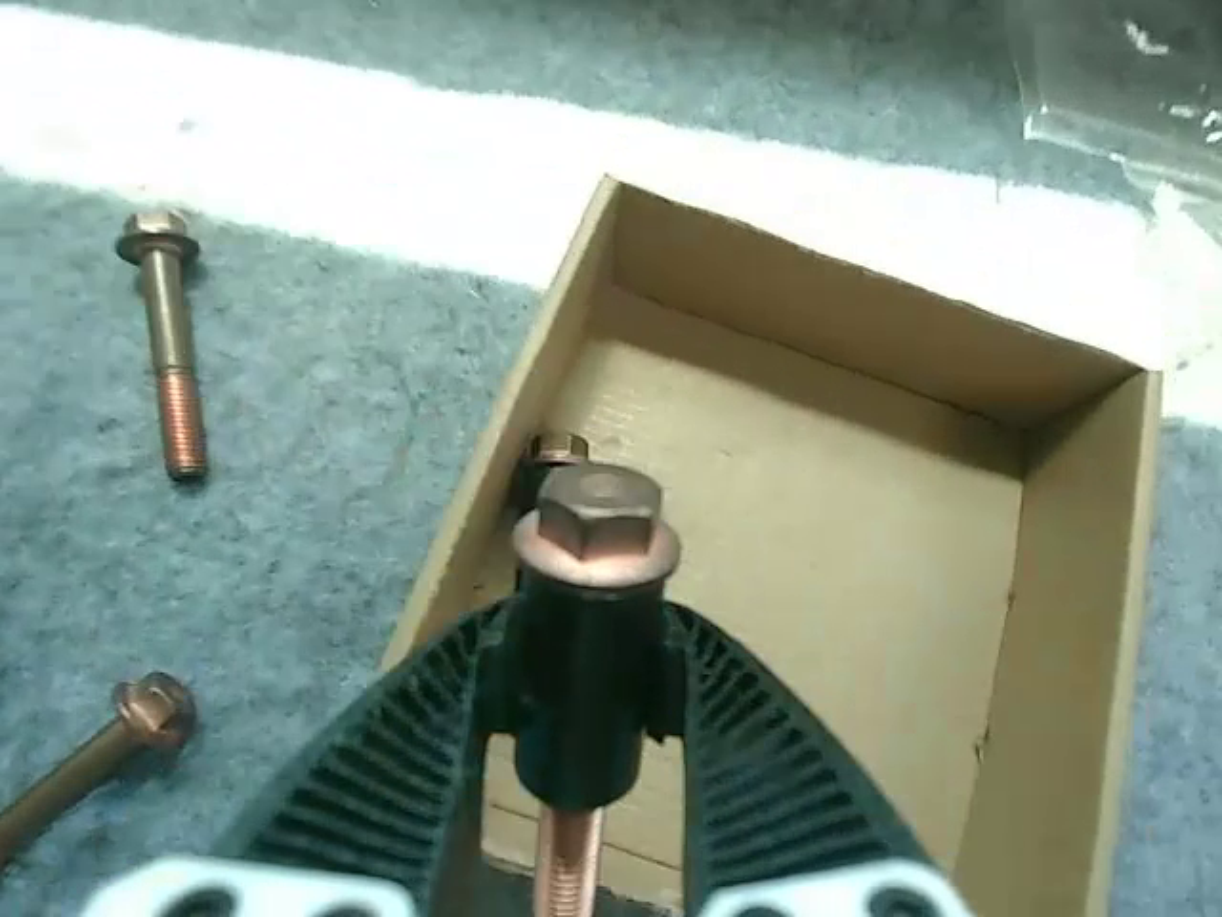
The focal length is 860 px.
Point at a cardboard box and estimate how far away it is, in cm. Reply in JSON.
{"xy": [905, 476], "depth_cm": 25.2}
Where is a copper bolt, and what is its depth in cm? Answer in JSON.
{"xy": [155, 239], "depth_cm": 23.1}
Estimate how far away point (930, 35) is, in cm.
31.8
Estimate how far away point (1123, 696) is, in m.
0.186
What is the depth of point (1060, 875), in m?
0.181
